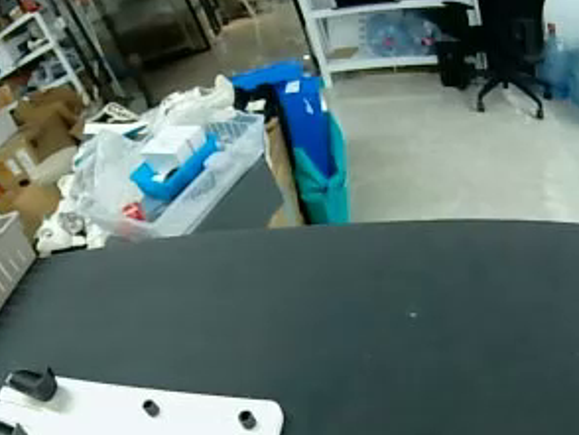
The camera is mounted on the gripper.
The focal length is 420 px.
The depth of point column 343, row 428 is 0.8 feet.
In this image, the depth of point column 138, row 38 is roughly 16.1 feet.
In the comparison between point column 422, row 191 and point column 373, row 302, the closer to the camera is point column 373, row 302.
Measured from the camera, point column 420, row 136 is 7.1 feet away.
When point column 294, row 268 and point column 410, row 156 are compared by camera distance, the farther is point column 410, row 156.
